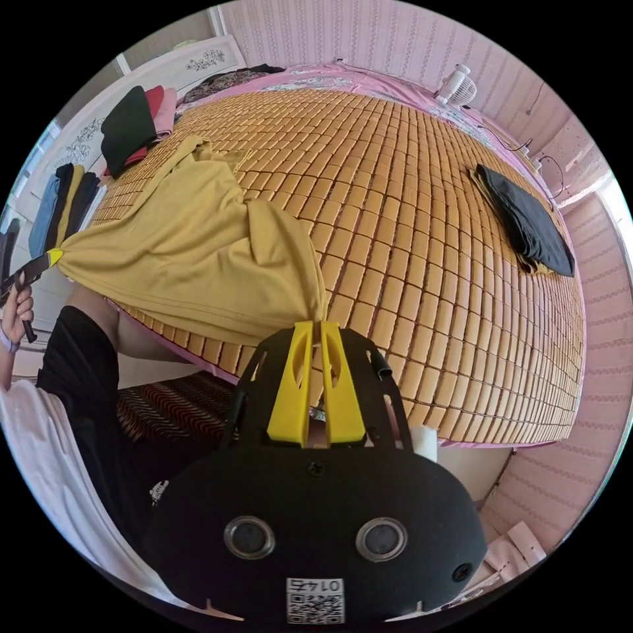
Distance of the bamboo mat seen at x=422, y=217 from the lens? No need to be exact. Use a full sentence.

The camera is separated from the bamboo mat seen at x=422, y=217 by 8 in.

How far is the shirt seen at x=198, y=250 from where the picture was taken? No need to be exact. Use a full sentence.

Measured from the camera, the shirt seen at x=198, y=250 is 7 in away.

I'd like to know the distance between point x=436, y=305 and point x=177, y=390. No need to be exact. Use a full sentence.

distance from point x=436, y=305 to point x=177, y=390 is roughly 23 in

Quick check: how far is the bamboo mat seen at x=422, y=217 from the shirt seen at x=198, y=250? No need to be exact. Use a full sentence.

The bamboo mat seen at x=422, y=217 and the shirt seen at x=198, y=250 sit about 11 in from each other.

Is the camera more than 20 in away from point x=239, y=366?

no

